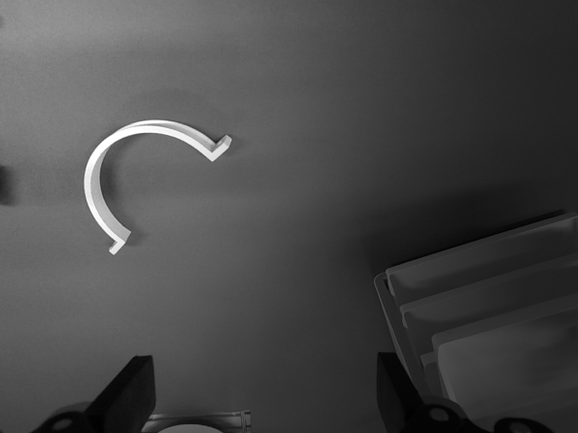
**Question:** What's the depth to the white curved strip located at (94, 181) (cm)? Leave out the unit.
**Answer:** 40.7

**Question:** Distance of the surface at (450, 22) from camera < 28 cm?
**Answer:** no

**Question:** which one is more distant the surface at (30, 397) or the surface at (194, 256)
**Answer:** surface at (30, 397)

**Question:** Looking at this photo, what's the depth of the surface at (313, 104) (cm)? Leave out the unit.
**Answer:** 39.5

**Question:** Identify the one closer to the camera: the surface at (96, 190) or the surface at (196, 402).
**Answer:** surface at (96, 190)

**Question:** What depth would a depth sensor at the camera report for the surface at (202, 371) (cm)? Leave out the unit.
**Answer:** 57.9

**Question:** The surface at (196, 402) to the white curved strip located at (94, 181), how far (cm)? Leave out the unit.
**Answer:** 40.6

